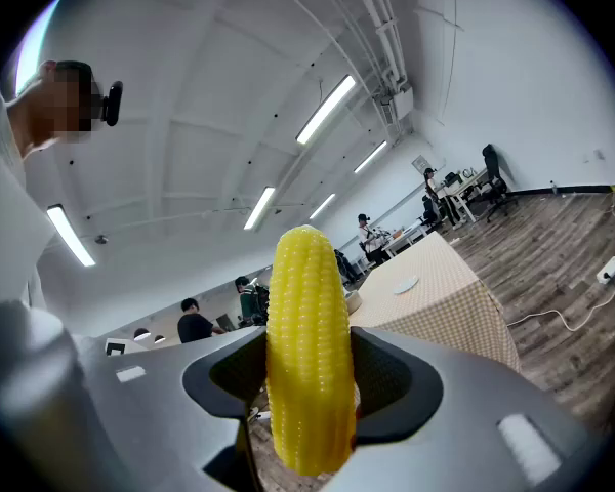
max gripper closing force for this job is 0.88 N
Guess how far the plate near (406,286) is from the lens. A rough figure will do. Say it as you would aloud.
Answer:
sixty-nine centimetres
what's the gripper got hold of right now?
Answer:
It's holding a yellow ear of corn, which looks like a toy.
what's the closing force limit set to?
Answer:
0.88 N
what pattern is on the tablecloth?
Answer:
small checks
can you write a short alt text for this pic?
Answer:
A gripper holds up a yellow ear of corn in a large white room with people working at tables in the background.
